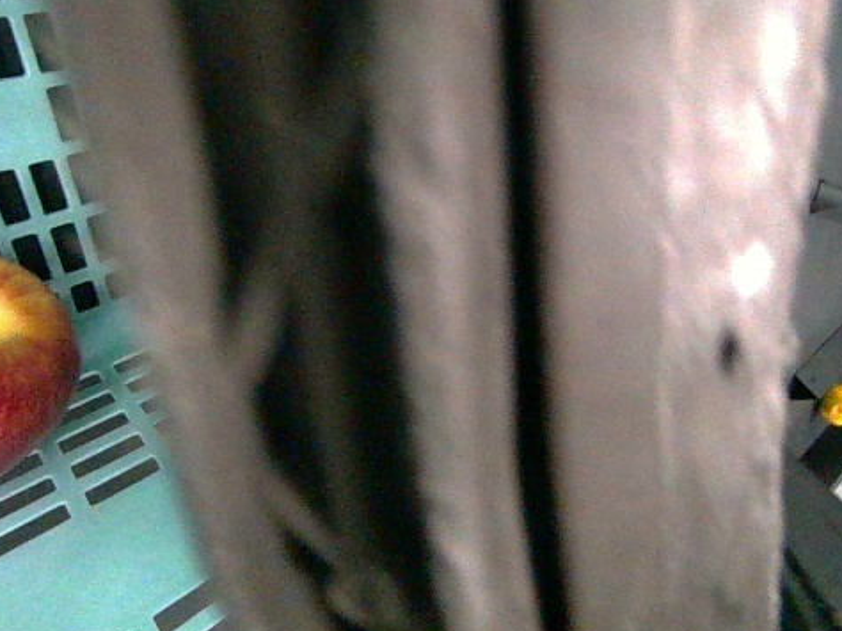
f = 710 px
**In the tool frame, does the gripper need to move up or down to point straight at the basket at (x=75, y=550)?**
Down

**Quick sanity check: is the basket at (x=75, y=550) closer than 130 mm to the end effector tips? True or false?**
False

